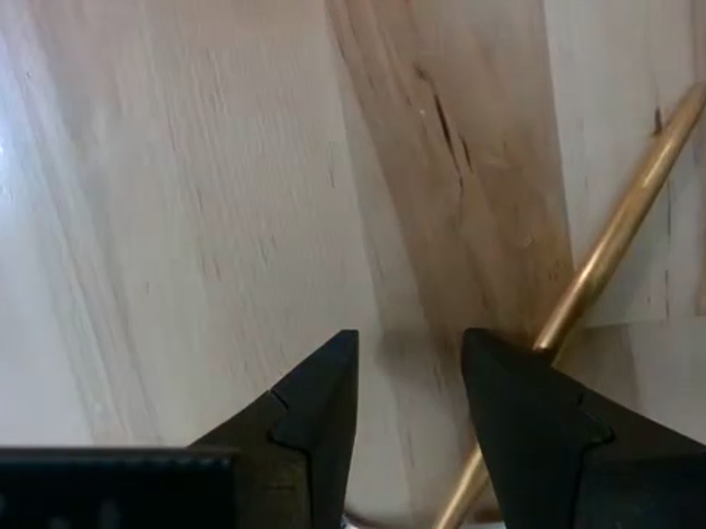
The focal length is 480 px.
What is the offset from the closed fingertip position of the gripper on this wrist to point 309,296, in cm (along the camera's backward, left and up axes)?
(0.0, 2.5, 1.3)

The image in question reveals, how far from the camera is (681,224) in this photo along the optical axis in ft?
0.289

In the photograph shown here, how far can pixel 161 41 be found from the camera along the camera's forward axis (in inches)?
4.14

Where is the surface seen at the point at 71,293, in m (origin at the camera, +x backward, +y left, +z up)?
(-0.124, 0.071, -0.007)

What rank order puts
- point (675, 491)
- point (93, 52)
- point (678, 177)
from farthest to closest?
1. point (93, 52)
2. point (678, 177)
3. point (675, 491)

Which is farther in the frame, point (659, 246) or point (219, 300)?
point (219, 300)

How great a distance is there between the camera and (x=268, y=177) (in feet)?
0.347

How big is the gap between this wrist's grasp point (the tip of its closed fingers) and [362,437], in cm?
2.5

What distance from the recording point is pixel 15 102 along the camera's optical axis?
11.7 centimetres

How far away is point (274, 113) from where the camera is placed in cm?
10.3

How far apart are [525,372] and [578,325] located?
0.025m

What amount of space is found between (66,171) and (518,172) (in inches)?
4.10

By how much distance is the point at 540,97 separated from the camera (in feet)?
0.295

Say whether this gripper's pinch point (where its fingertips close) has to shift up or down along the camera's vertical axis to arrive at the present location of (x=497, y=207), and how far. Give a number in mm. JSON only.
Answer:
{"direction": "up", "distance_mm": 32}

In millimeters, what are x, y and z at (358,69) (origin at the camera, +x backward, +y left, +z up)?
(-97, -1, 39)

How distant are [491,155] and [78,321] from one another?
4.29 inches

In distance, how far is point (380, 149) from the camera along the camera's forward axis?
0.099 metres

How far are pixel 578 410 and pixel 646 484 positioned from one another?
1.9 centimetres

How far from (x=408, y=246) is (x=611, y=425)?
53 mm

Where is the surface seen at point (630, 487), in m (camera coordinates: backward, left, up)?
(-0.049, -0.030, -0.024)

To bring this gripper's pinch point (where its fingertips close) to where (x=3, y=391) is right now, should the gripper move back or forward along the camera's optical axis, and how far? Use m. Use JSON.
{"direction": "forward", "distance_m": 0.026}

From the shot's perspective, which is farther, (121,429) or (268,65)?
(121,429)

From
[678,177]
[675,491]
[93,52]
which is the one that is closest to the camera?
[675,491]

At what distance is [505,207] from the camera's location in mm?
95

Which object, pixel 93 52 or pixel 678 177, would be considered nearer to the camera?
pixel 678 177

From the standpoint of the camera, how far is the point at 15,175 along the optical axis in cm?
12.1

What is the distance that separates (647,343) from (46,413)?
0.498ft
